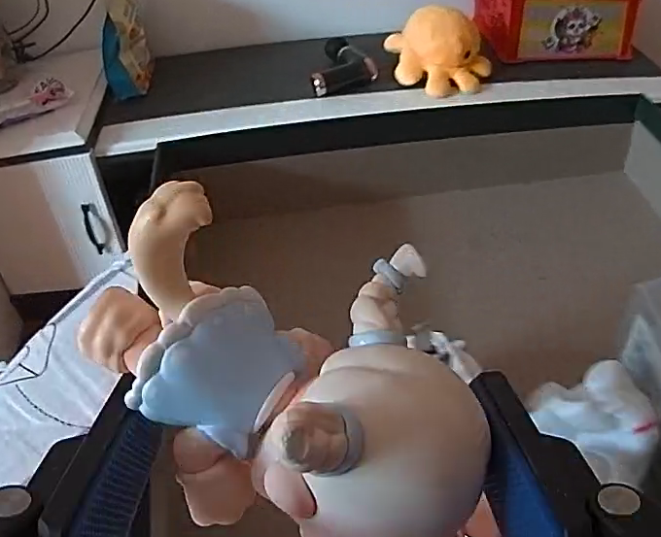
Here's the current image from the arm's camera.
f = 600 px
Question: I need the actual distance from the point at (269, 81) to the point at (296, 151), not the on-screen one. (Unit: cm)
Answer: about 85.4 centimetres

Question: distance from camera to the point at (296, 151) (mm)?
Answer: about 299 millimetres

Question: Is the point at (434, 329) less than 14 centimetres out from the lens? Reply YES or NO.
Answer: NO

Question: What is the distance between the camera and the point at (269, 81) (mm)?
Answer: about 1094 millimetres

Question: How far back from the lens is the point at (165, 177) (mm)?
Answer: about 289 millimetres

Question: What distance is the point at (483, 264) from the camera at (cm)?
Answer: about 29.1 centimetres

